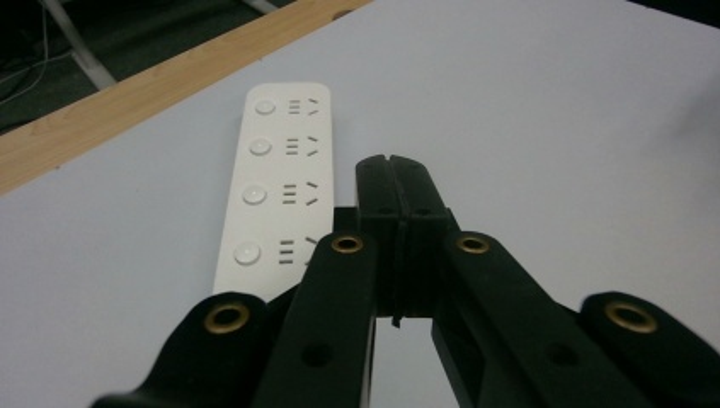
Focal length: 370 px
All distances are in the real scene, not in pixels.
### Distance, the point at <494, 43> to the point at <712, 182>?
24cm

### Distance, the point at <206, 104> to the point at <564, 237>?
31cm

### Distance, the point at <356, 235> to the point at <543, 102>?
33cm

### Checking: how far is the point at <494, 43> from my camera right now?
40cm

